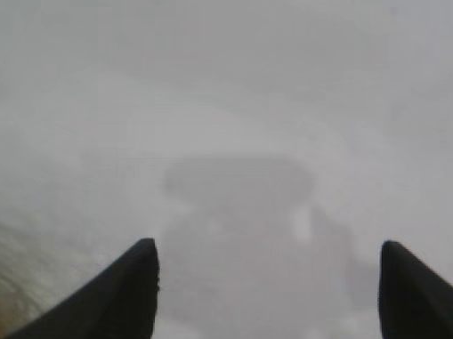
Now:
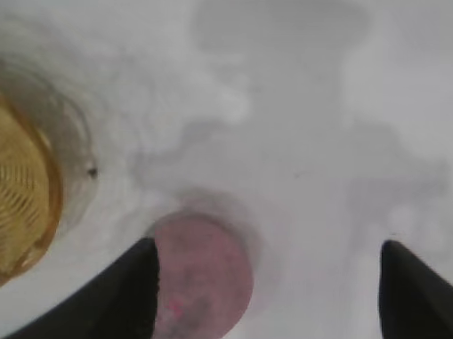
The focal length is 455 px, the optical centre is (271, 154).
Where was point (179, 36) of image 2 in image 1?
hidden
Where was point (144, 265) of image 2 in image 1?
on the gripper
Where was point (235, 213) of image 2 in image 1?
out of view
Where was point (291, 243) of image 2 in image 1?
out of view
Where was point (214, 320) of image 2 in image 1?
out of view
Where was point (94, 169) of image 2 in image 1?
out of view
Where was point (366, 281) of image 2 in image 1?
out of view
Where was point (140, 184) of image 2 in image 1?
out of view
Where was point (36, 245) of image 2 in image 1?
out of view
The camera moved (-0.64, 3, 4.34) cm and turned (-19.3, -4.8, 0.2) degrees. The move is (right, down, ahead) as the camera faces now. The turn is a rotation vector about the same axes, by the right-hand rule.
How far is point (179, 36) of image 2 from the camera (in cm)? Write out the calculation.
Match in image 1: hidden, so can't triangulate
Depth by eye ≈ 22.5 cm
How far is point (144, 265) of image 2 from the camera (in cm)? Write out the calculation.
Match in image 1: it moves with the camera, so can't triangulate
Depth by eye ≈ 10.6 cm
